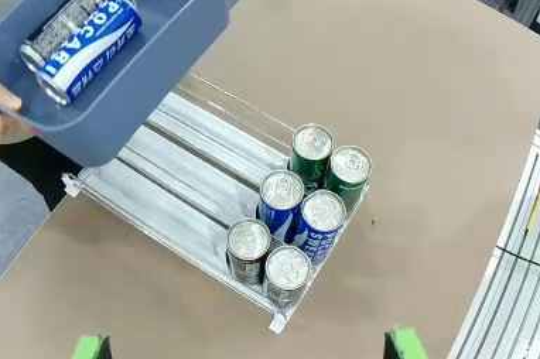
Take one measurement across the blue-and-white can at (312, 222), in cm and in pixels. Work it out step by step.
Actual size ≈ 4.8 cm
Opposite edges: (300, 216), (336, 235)
Apparent size = √((336 − 300)² + (235 − 216)²) = 41 px
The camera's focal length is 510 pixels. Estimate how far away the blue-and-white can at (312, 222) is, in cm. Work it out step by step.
Distance = focal length × actual size / apparent size = 510 × 4.8 / 41 = 59.7 cm
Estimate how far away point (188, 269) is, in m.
0.695
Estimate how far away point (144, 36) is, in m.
0.580
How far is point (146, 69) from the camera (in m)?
0.496
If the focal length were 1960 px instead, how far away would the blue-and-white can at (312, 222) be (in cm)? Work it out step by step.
Distance = focal length × actual size / apparent size = 1960 × 4.8 / 41 = 229.5 cm
